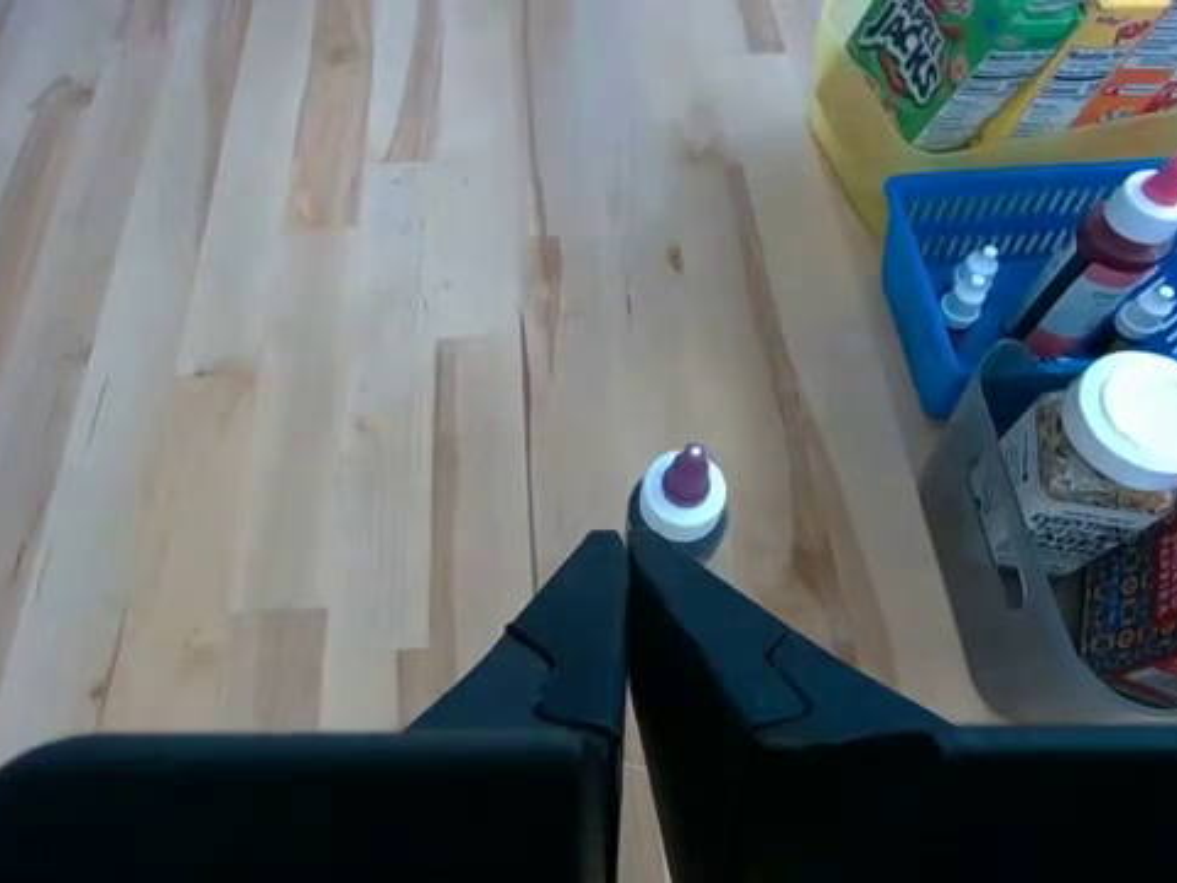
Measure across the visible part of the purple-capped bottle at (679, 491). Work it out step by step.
Real size ≈ 2.9 cm
Edges: (646, 475), (727, 516)
Apparent size = √((727 − 646)² + (516 − 475)²) = 91 px
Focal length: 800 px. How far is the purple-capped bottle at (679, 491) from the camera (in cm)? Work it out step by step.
Depth = focal length × real size ÷ apparent size = 800 × 2.9 ÷ 91 = 25.5 cm
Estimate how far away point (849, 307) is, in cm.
41.0
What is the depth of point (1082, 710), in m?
0.261
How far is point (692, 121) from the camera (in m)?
0.478
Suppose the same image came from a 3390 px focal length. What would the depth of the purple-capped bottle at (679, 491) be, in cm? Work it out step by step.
Depth = focal length × real size ÷ apparent size = 3390 × 2.9 ÷ 91 = 108.0 cm
